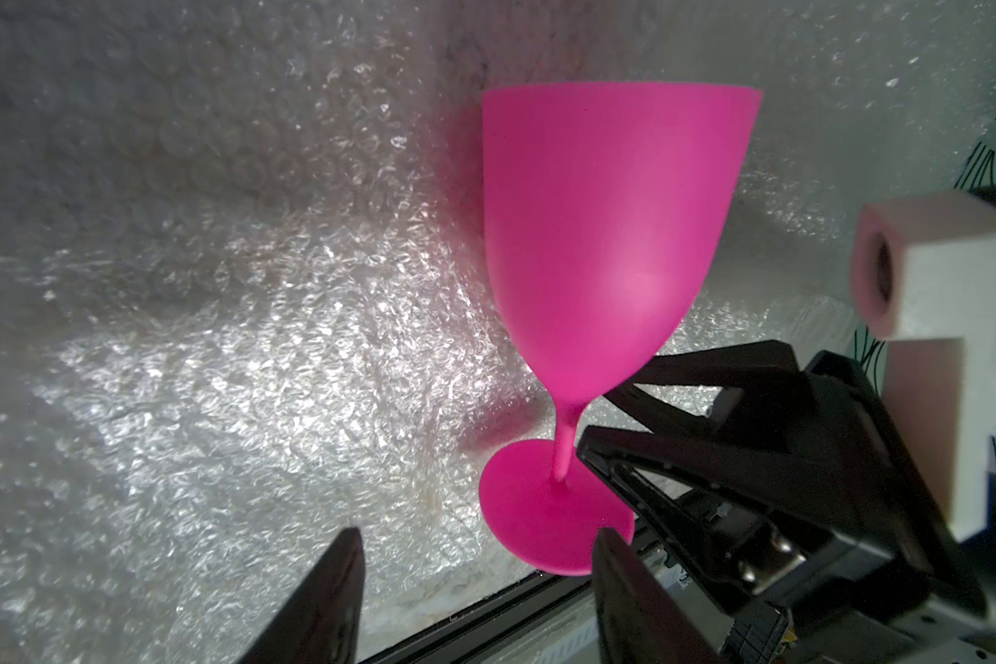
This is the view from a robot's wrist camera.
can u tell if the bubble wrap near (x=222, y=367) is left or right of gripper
Left.
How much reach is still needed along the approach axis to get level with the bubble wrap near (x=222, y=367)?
49 mm.
